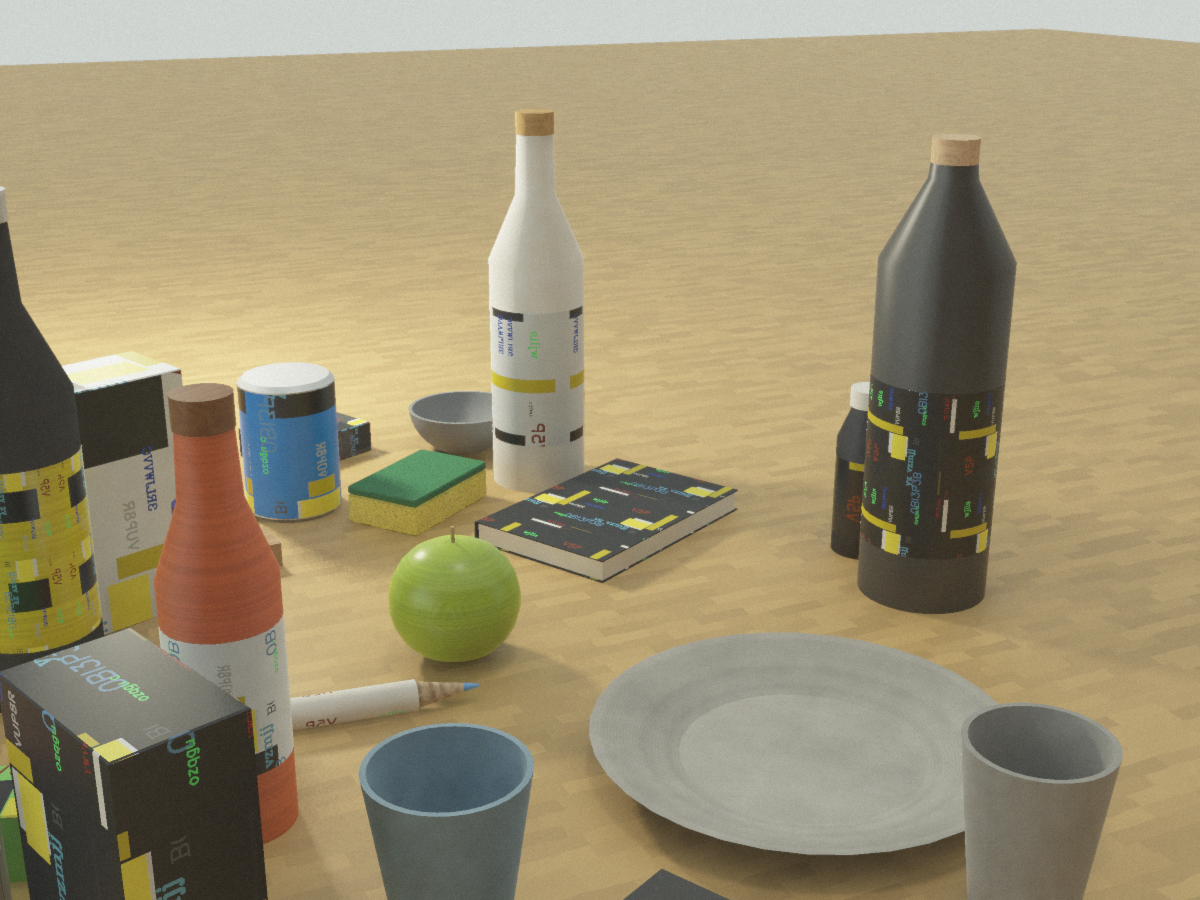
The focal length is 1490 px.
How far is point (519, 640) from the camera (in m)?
0.963
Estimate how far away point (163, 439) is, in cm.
96.5
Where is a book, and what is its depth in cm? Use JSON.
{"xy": [607, 518], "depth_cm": 111.5}
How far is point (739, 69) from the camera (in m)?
4.708
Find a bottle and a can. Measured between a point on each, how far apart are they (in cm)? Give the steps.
Bottle: at (536, 324), depth ≈ 116.4 cm
Can: at (290, 441), depth ≈ 112.5 cm
Offset in the image plane ≈ 20.6 cm
Depth offset = 116.4 − 112.5 = 3.9 cm
Distance = √(offset in the image plane² + depth offset²) = √(20.6² + 3.9²) = 21.0 cm
